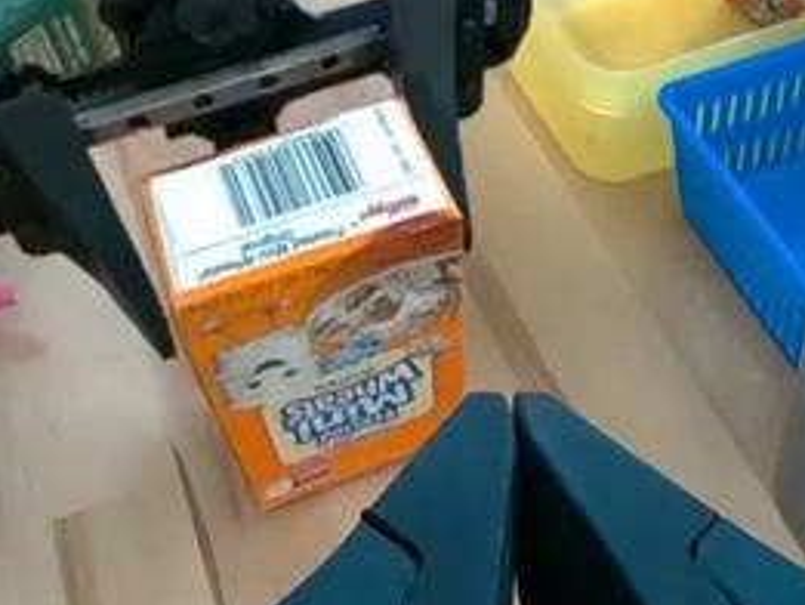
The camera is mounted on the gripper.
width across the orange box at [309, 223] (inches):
3
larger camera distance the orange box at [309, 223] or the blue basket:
blue basket
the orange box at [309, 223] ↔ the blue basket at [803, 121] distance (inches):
9
